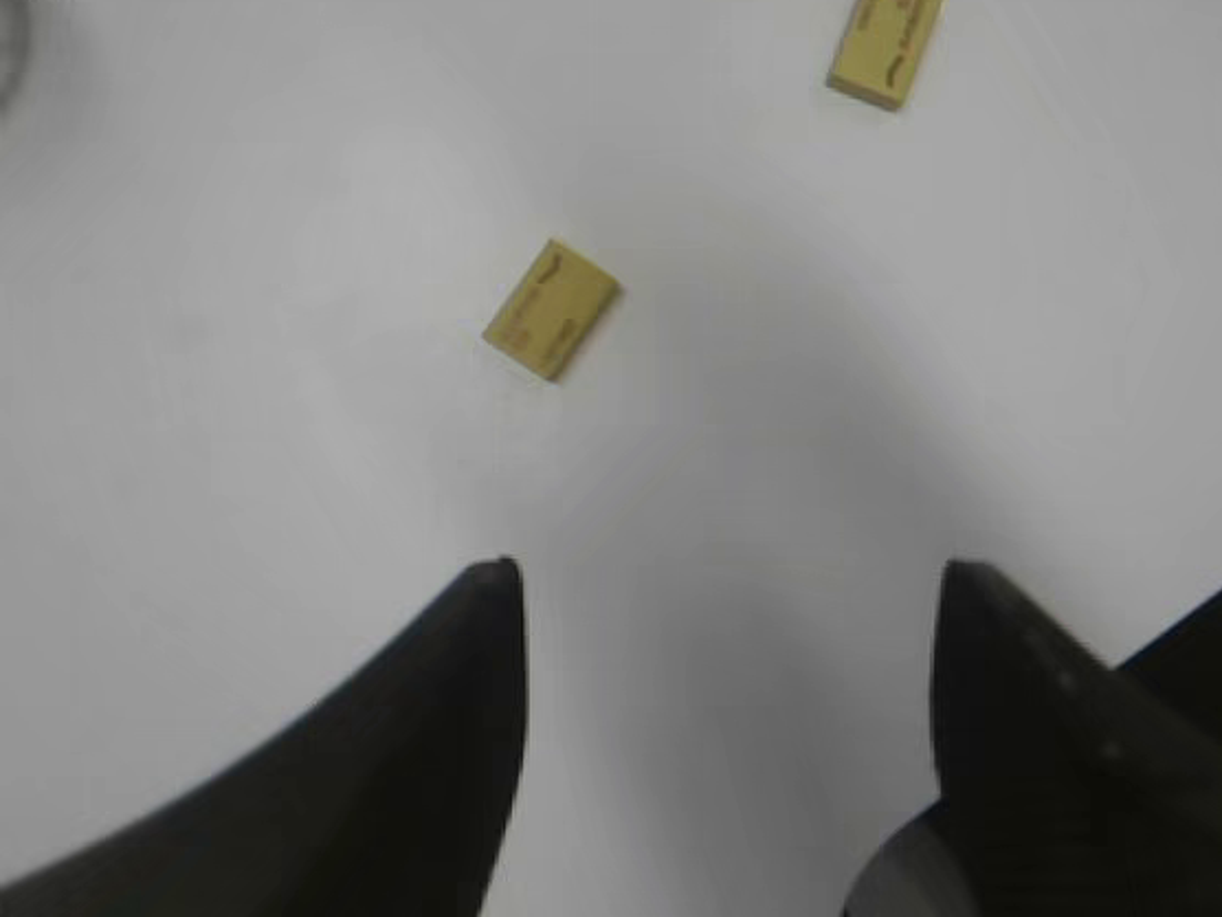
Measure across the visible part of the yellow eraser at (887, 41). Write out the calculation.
Actual size ≈ 2.2 cm
Endpoints: (849, 26), (921, 54)
Size in the image = √((921 - 849)² + (54 - 26)²) = 77 px
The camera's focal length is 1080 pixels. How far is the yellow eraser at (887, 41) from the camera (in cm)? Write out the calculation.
Distance = focal length × actual size / size in the image = 1080 × 2.2 / 77 = 30.9 cm
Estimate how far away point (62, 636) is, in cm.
28.3
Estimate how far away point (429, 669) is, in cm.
9.2
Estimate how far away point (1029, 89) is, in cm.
31.4
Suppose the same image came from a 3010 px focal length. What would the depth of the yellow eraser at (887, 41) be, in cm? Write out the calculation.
Distance = focal length × actual size / size in the image = 3010 × 2.2 / 77 = 86.0 cm
